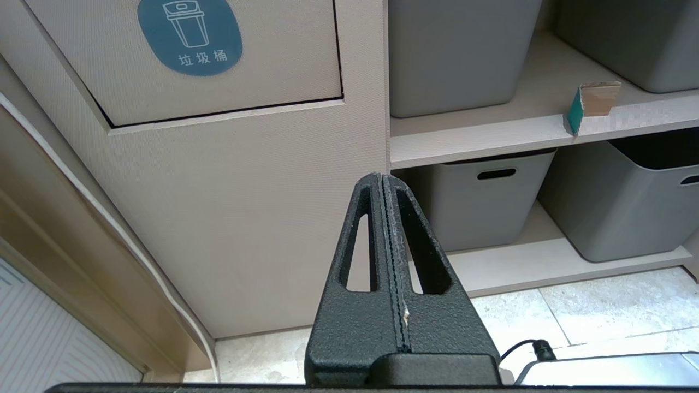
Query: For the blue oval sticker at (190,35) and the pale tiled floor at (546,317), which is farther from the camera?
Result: The pale tiled floor.
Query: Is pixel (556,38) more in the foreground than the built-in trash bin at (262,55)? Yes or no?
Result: No.
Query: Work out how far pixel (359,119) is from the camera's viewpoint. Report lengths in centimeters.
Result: Around 46.6 cm.
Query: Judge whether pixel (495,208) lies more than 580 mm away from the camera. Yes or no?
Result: Yes.
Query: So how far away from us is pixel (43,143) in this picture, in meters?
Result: Around 0.398 m.
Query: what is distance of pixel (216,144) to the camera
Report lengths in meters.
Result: Around 0.467 m.
